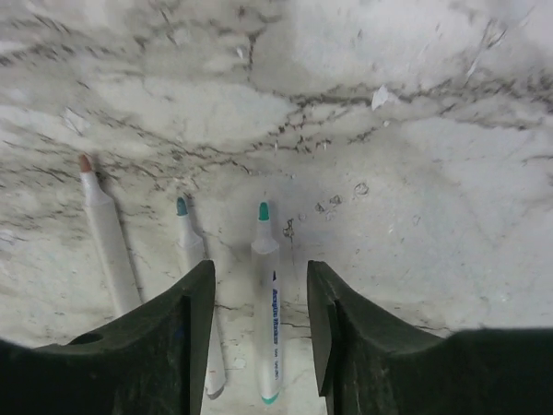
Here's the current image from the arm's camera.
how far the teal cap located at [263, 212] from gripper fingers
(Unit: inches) 0.9
